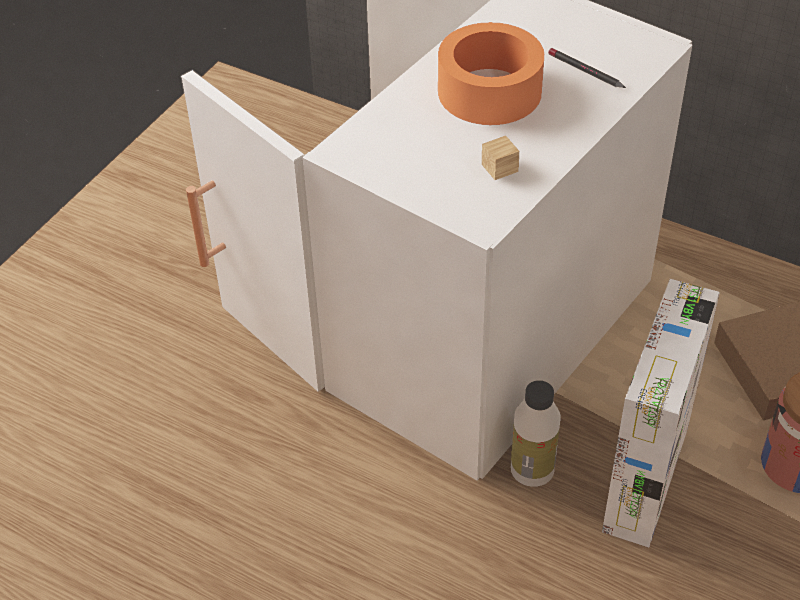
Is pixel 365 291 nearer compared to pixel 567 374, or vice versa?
pixel 365 291

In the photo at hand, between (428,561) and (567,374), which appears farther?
(567,374)

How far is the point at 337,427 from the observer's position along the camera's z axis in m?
1.514

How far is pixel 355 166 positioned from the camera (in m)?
1.272

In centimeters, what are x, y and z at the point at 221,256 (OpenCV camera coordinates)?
(-21.2, -5.2, 155.5)

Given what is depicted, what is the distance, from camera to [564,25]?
4.662 ft

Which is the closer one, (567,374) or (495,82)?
(495,82)

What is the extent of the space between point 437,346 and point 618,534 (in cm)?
28.9

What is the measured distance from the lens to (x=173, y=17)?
3.279 metres

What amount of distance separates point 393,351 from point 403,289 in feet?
0.356

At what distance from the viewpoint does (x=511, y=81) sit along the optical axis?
50.39 inches

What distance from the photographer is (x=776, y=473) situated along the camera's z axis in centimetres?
143.2

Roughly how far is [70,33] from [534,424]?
2241mm

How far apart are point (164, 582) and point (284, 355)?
317 millimetres

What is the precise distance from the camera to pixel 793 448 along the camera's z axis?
4.550 feet

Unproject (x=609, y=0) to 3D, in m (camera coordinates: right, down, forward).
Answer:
(0.300, -0.429, 1.871)

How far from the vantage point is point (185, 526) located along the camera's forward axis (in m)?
1.427
